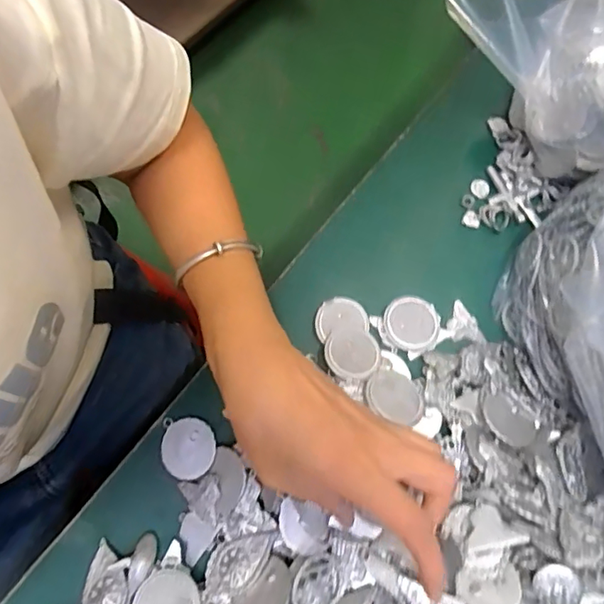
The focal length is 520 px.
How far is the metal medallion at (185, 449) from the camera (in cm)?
35.2
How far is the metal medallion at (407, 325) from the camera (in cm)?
38.5
